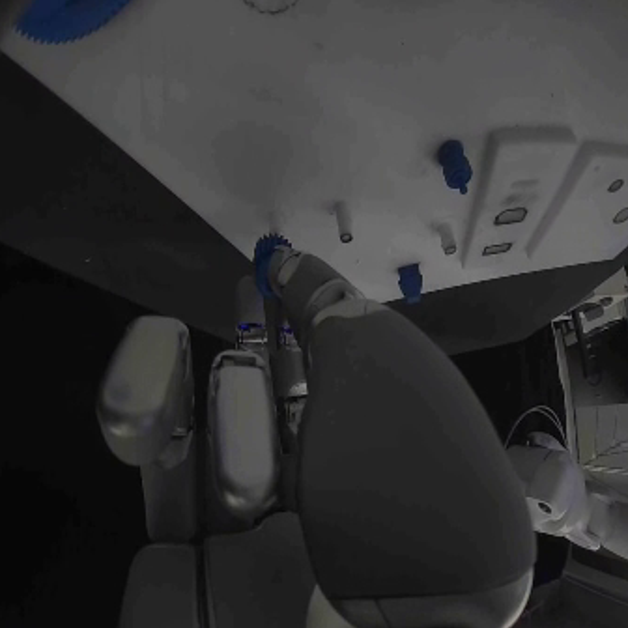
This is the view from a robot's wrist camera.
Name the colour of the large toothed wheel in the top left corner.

Blue

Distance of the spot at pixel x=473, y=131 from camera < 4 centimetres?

Nope.

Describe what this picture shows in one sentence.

A dark wrist-camera view shows a robotic hand holding a small toothed part at the edge of a pale board with upright pegs and a few other parts on it.

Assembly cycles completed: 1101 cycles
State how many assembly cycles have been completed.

1101 cycles

